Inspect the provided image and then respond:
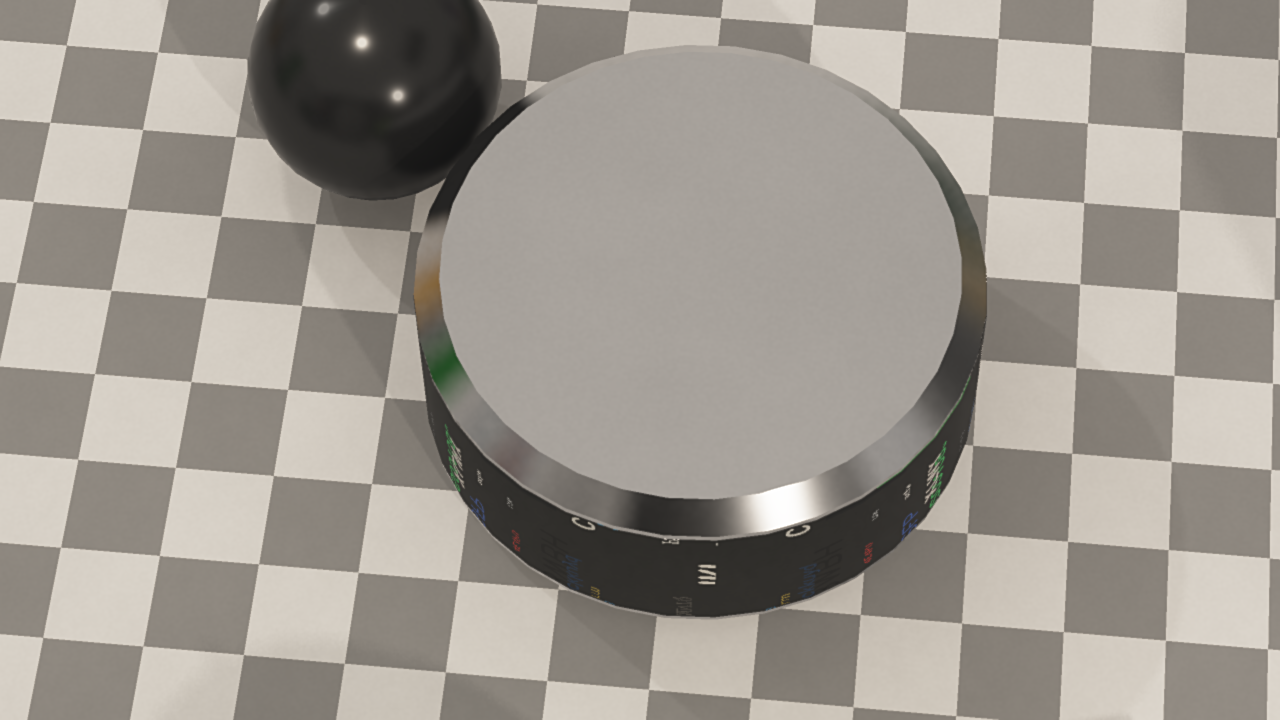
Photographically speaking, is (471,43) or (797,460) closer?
(797,460)

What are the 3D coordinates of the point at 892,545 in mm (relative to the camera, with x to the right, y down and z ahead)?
(38, 28, 560)

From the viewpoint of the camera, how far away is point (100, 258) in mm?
594

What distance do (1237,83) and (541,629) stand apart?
14.8 centimetres

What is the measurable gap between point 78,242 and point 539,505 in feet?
0.332

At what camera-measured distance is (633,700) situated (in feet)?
1.821

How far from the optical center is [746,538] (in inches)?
21.06

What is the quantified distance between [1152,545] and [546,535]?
0.093 metres

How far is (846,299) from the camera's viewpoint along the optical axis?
0.548 meters

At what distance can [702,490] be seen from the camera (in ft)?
1.748

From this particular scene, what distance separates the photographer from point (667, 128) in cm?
56.3

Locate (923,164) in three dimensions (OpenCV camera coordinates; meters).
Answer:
(0.042, -0.029, 0.560)

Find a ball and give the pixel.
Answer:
(373, 89)

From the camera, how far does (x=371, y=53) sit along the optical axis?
1.861ft

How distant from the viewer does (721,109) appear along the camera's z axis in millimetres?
565

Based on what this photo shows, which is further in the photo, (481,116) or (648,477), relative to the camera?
(481,116)

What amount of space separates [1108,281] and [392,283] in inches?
4.45
